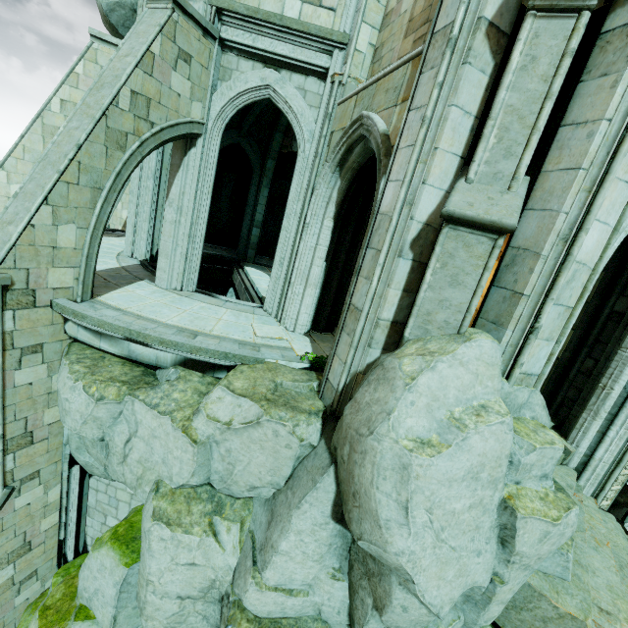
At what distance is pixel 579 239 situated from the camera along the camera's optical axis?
11.6ft

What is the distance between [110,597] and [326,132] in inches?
447

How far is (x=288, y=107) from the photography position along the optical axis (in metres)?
8.06

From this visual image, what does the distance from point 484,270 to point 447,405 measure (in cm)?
166

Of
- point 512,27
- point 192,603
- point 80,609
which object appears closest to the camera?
point 512,27

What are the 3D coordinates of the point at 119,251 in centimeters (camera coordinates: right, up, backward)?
(-740, 237, -1193)

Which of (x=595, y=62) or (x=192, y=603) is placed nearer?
(x=595, y=62)

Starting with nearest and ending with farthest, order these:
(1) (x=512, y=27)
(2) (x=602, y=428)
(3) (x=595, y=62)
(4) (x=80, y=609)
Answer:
(3) (x=595, y=62), (1) (x=512, y=27), (2) (x=602, y=428), (4) (x=80, y=609)

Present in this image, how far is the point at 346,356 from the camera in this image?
16.6 ft

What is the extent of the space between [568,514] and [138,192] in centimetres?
1332

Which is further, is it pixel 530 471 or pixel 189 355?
pixel 189 355

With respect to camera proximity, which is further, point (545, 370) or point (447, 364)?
point (545, 370)

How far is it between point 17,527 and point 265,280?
1066 centimetres

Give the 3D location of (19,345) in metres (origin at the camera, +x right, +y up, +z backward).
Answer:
(-5.78, -0.62, -6.15)

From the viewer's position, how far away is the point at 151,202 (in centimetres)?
1101

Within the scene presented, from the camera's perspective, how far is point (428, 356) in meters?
3.73

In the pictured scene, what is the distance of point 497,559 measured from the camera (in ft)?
11.8

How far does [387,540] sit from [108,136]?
26.9ft

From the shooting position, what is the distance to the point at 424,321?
4.16 metres

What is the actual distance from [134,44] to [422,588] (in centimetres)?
1010

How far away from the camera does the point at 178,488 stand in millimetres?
5398

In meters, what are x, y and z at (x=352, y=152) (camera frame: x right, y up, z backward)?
(0.83, 3.47, -6.75)

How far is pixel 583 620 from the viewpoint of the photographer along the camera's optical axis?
11.9ft
